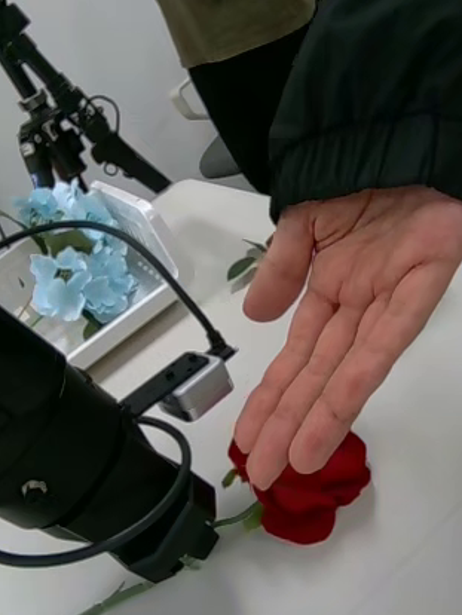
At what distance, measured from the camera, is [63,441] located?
28.7 centimetres

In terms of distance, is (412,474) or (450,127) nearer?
(450,127)

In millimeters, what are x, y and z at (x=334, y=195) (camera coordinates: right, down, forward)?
(45, -48, 256)

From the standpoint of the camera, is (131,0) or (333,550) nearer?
(333,550)

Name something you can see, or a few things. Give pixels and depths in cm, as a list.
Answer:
- red rose (306, 487): 34.4 cm

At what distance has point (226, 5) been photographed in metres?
1.303

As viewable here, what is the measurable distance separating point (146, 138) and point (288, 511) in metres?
2.163

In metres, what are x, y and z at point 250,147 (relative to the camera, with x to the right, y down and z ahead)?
(0.052, -0.416, 1.564)

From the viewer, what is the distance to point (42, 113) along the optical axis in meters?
1.096

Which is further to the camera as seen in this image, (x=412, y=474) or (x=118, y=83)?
(x=118, y=83)

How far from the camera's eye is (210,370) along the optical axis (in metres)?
0.366

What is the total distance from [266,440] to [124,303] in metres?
0.511

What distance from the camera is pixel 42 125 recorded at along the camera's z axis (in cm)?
109.0

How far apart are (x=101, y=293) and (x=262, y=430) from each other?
0.493 m

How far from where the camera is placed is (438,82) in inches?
8.97

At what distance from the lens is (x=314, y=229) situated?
27.2 centimetres

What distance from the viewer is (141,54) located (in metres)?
2.217

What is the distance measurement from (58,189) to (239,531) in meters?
0.542
